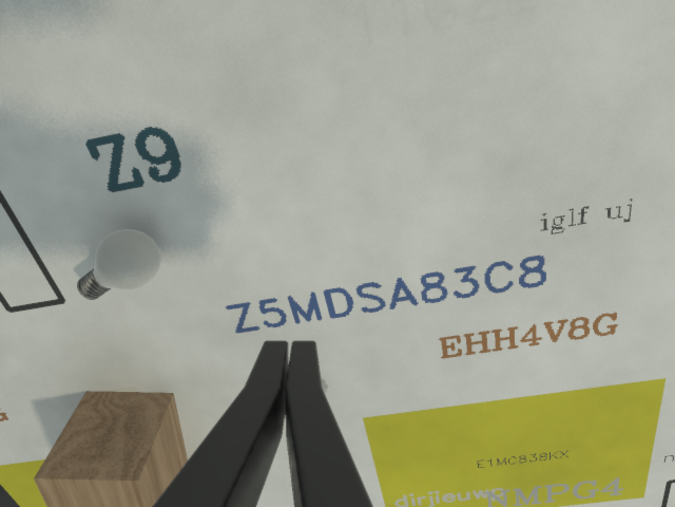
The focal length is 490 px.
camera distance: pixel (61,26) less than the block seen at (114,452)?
Yep
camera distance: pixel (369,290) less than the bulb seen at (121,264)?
Nope
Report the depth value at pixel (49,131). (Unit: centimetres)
It's 20.3 cm away.
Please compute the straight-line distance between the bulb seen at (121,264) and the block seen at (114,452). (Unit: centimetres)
Approximately 10.4 cm.
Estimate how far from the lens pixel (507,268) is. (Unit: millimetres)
It's roughly 235 mm from the lens.
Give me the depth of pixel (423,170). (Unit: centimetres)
21.0 cm or so.
